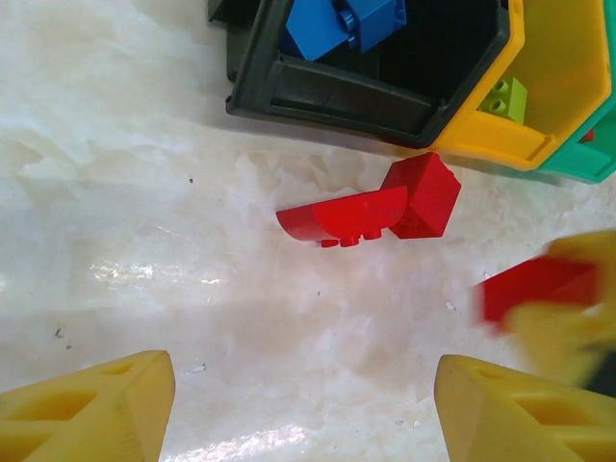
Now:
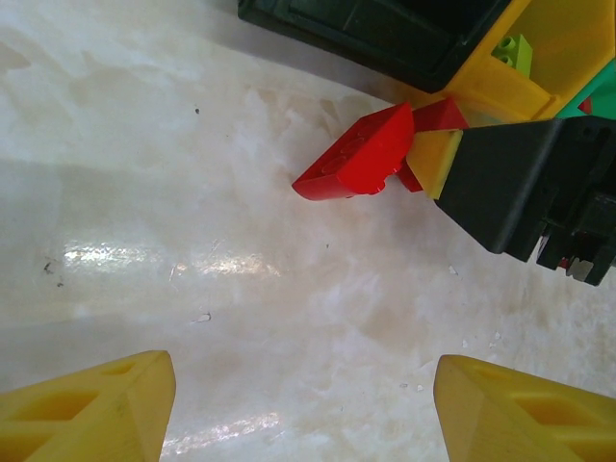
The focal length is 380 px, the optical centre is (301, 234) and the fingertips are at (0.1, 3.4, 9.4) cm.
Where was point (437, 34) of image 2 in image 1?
[419, 102]
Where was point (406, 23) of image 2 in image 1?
[387, 97]
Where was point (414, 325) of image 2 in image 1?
[410, 363]
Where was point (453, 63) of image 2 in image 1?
[437, 124]
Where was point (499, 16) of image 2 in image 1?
[481, 77]
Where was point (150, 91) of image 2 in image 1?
[148, 168]
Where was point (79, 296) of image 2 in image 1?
[86, 356]
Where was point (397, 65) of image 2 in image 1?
[380, 130]
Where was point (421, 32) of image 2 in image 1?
[401, 102]
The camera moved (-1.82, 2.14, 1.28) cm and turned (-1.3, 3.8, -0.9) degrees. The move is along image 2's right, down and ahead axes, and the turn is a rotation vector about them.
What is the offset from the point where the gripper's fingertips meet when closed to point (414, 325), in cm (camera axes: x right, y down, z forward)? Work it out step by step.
Same point in image 1: (410, 363)
Lens distortion: small
Corrected for the turn = (410, 363) rotated by (1.3, -3.8, 0.9) degrees = (381, 353)
Parallax in x = 381 - 414 = -33 px
Pixels from centre = 381 - 301 = 80 px
Depth = (focal length × move right - pixels from centre × move ahead) / parallax = (380 × (-1.82) - 80 × 1.28) / (-33) = (-691.6 - 102.4) / (-33) = -794 / (-33) = 24.1 cm
Right of the camera = (x - centre x) × depth / focal length = (414 - 301) × 24.1 / 380 = 7.2 cm
Down from the camera = (y - centre y) × depth / focal length = (325 - 234) × 24.1 / 380 = 5.8 cm
Offset = (right, down, depth) - fingertips = (7.2, 5.8, 24.1) - (0.1, 3.4, 9.4) = (7.1, 2.4, 14.7) cm
If I closed now, would that point be between the fingertips? no
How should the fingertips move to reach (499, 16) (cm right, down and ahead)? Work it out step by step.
Same point in image 1: (481, 77)
Lens distortion: small
Corrected for the turn = (481, 77) rotated by (1.3, -3.8, 0.9) degrees = (455, 74)
Parallax in y = 74 - 16 = 58 px
Pixels from centre = 74 - 234 = -160 px
Depth = (focal length × move down - pixels from centre × move ahead) / parallax = (380 × 2.14 - (-160) × 1.28) / 58 = (813.2 - (-204.8)) / 58 = 1018 / 58 = 17.6 cm
Right of the camera ≈ 9.3 cm
Down from the camera ≈ -10.2 cm
Offset = (right, down, depth) - fingertips = (9.3, -10.2, 17.6) - (0.1, 3.4, 9.4) = (9.2, -13.6, 8.2) cm
If I closed now, would that point be between the fingertips? no
